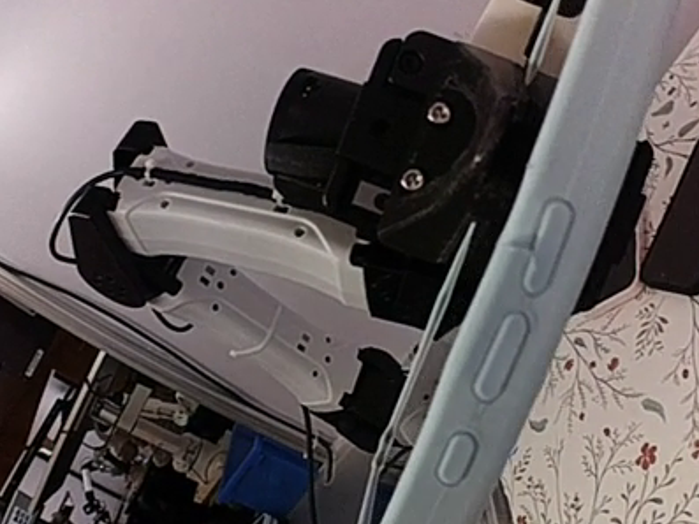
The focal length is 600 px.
Question: From the camera, how far is point x=164, y=405? Use inches. Round it. Spell it out.
Answer: fifty-four inches

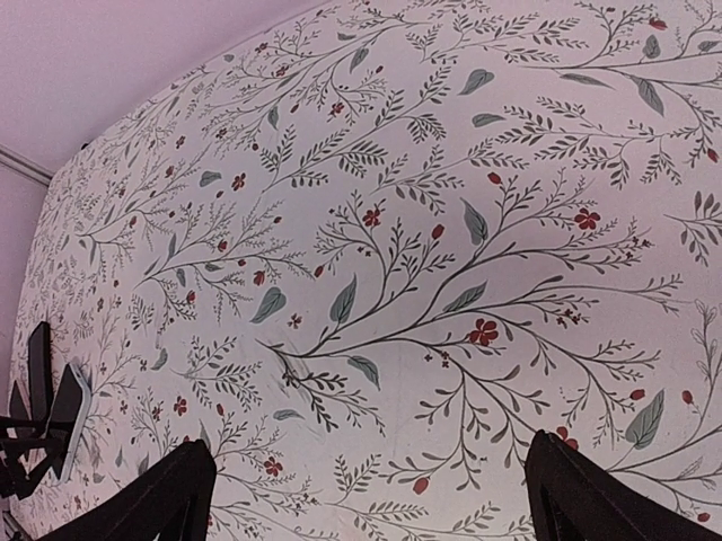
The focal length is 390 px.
Question: From the camera, how far is point x=328, y=362? Use inches. Round it. Spell it out.
Answer: nine inches

